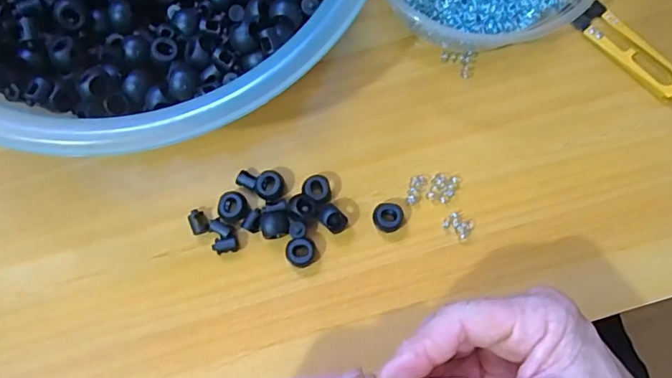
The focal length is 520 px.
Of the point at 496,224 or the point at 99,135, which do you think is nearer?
the point at 99,135

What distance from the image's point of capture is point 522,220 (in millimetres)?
314

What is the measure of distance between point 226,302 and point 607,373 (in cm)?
19.3

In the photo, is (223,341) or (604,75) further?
(604,75)

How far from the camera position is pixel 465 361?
0.254m

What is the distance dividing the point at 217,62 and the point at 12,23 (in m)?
0.108

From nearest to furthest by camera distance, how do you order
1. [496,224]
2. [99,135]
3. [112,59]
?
[99,135] → [112,59] → [496,224]

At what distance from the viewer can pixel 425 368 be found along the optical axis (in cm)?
22.7

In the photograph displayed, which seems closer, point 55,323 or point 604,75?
point 55,323

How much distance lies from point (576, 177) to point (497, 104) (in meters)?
0.064

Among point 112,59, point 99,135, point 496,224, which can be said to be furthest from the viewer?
point 496,224

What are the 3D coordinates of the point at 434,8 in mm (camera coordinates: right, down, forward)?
(58, -106, 308)

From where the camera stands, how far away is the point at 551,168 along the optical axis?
0.320 meters

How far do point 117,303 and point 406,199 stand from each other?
0.181 metres

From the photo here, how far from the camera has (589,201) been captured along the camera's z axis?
0.317 meters

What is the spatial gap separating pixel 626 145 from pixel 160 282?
0.962 ft

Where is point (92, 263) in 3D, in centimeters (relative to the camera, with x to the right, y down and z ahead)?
(-14.5, 4.4, 30.4)

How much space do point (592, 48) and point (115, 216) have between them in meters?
0.314

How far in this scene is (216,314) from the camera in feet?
0.975

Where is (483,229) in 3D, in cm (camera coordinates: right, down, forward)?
(8.7, 2.4, 31.1)

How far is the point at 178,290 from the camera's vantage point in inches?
11.82

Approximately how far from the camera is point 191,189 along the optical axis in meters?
0.313

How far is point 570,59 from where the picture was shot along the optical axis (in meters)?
0.332
